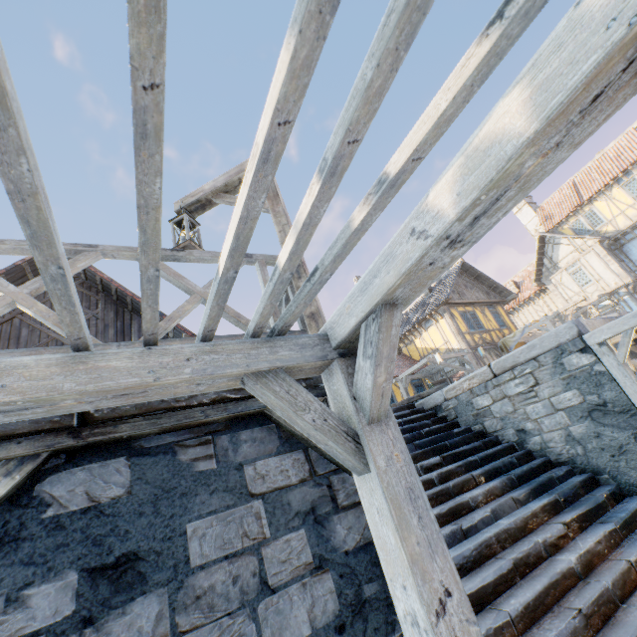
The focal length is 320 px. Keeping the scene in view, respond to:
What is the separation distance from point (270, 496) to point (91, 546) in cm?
101

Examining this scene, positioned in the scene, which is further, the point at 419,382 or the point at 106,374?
the point at 419,382

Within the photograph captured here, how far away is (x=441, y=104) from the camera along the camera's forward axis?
0.96 meters

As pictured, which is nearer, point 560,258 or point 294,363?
point 294,363

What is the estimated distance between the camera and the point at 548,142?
3.35 feet

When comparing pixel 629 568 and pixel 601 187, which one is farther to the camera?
pixel 601 187

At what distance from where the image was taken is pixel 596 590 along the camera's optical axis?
121 inches

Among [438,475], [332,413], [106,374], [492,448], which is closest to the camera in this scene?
[106,374]

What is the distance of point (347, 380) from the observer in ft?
6.41

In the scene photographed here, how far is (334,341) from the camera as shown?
203 centimetres

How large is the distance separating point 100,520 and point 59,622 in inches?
16.6

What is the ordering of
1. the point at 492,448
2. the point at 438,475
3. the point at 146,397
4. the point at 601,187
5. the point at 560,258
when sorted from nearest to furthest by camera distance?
the point at 146,397, the point at 438,475, the point at 492,448, the point at 601,187, the point at 560,258

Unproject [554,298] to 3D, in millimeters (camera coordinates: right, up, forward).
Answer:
(18126, 1565, 24422)

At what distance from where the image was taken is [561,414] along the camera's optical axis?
212 inches

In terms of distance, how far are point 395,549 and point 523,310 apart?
3016 centimetres

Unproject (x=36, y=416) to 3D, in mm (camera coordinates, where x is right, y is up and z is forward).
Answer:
(-1295, -450, 1462)

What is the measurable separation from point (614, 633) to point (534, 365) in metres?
3.74

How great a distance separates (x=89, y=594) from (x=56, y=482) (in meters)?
0.63

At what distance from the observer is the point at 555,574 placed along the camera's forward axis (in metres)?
3.27

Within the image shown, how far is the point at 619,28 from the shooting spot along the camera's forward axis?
2.59ft

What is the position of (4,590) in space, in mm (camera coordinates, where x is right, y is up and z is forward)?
(-1503, -1303, 1524)

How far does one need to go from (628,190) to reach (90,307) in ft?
94.1

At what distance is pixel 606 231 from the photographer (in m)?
20.8
